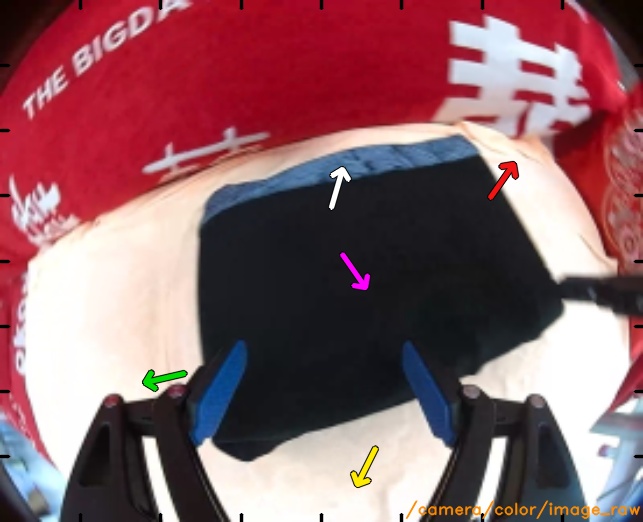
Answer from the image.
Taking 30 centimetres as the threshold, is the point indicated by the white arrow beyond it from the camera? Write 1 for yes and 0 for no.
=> 0
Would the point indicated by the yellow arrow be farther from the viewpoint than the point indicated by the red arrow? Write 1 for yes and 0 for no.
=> 0
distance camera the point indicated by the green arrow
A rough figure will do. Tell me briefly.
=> About 19 centimetres.
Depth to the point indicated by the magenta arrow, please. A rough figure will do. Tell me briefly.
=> Estimated at 17 centimetres.
